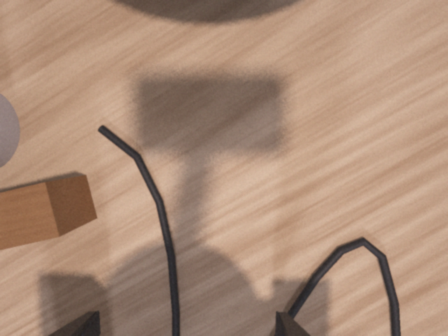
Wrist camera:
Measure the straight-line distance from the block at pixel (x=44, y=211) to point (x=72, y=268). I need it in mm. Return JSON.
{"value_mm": 50}

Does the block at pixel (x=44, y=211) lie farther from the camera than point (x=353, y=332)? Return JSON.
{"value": false}

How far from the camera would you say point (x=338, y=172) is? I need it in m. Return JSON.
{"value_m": 0.151}

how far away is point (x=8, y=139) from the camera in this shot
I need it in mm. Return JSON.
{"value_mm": 152}

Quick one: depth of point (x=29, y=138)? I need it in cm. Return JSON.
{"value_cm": 15.9}

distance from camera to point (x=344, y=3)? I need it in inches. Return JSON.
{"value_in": 5.8}

